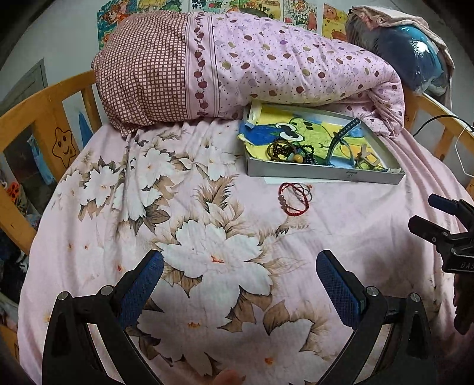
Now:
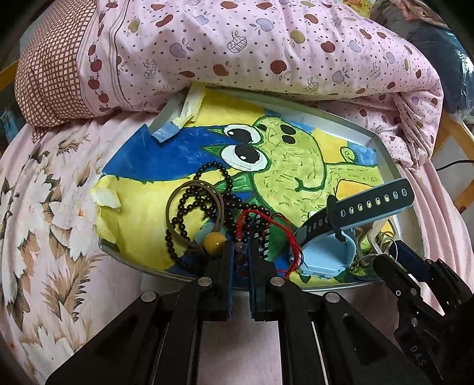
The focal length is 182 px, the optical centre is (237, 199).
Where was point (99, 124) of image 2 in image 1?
[190, 124]
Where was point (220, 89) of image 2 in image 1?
[268, 104]
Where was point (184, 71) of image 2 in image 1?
[252, 93]
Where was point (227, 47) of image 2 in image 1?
[276, 81]
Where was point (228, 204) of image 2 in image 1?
[295, 148]
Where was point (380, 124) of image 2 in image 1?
[362, 113]
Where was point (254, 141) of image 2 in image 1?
[292, 129]
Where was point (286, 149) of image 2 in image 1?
[310, 132]
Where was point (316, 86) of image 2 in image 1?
[319, 97]
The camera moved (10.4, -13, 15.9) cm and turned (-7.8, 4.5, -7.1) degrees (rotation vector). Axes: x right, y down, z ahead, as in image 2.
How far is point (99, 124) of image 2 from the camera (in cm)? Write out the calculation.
Same point in image 1: (190, 124)
Lens distortion: too large to triangulate
Depth by eye ≈ 20.7 cm
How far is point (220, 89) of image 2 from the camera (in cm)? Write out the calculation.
Same point in image 1: (268, 104)
Lens distortion: too large to triangulate
Depth by eye ≈ 22.6 cm
